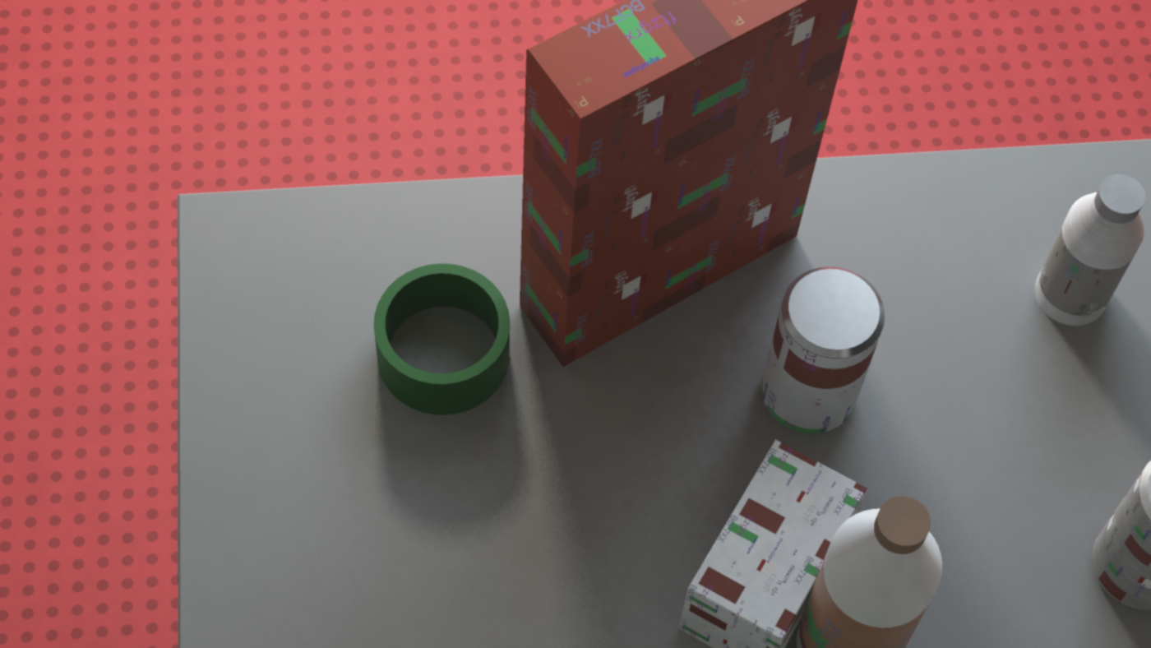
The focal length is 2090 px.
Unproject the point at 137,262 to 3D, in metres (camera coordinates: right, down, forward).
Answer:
(-0.459, -0.064, 2.189)

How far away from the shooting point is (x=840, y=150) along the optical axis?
7.500 feet

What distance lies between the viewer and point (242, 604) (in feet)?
4.425

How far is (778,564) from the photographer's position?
51.00 inches

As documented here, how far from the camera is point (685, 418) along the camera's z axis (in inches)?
55.98

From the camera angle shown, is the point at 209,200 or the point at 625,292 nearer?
the point at 625,292

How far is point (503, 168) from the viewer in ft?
7.414

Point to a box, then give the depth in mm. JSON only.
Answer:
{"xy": [769, 553], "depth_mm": 1299}

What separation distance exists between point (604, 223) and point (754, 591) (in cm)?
24.5

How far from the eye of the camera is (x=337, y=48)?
2325 mm

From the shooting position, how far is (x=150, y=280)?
218.0cm

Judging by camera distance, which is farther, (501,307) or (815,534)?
(501,307)

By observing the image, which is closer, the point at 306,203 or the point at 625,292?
the point at 625,292

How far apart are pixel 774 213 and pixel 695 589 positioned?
0.287 m

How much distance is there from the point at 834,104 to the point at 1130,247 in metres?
0.955

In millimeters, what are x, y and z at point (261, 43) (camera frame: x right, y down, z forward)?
(-350, -312, 2324)

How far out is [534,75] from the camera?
1.194 meters

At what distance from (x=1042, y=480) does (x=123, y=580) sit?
38.70 inches
